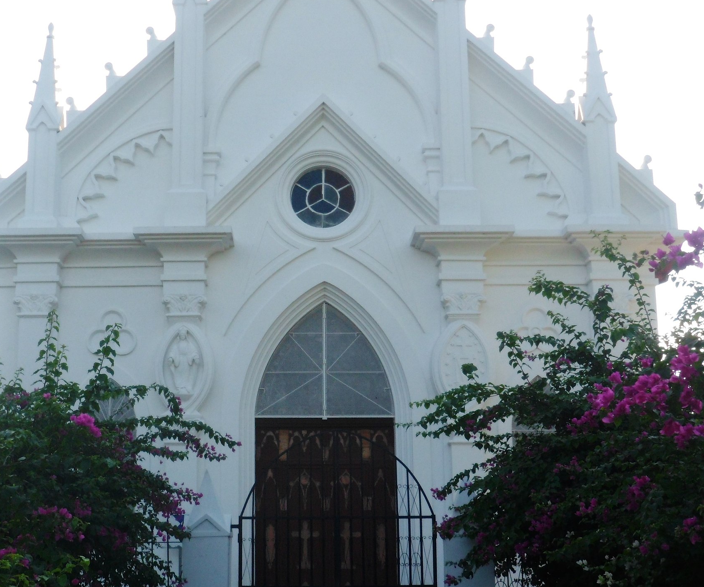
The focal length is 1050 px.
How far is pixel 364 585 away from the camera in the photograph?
10.6 meters

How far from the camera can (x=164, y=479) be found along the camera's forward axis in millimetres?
10953

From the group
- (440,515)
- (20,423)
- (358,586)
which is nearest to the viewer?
(20,423)

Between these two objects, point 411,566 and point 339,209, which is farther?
point 339,209

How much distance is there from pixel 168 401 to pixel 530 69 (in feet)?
24.0

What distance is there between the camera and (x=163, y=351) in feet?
45.7

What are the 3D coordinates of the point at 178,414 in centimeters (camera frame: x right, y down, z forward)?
(-183, 128, 1100)

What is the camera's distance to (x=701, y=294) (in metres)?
8.00

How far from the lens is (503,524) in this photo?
32.5 ft

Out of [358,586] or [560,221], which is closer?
[358,586]

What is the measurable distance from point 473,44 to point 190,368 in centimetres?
631

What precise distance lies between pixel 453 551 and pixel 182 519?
9.38ft

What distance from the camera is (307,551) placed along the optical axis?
550 inches

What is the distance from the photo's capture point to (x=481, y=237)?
14.3m

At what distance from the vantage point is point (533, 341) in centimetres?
1080

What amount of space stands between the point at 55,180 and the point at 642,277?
27.3ft

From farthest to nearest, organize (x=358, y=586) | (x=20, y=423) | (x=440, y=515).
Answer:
(x=440, y=515)
(x=358, y=586)
(x=20, y=423)

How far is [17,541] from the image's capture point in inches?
296

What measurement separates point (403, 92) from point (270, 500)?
20.4ft

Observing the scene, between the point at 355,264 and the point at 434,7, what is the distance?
4072 millimetres

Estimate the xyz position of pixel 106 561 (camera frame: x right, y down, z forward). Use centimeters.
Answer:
(-232, 253, 978)

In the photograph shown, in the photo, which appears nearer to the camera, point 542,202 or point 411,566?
point 411,566

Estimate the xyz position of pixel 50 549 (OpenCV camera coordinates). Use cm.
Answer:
(-228, 194, 781)
